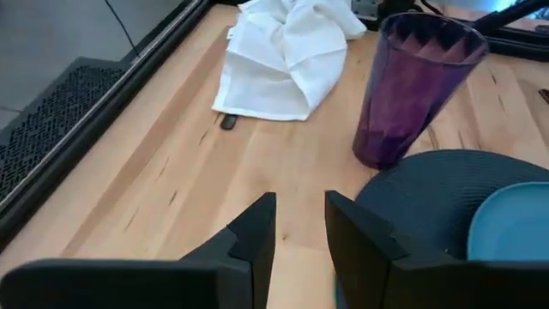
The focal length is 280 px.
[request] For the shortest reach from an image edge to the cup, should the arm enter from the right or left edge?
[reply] right
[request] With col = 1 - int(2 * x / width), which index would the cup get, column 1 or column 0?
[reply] column 0
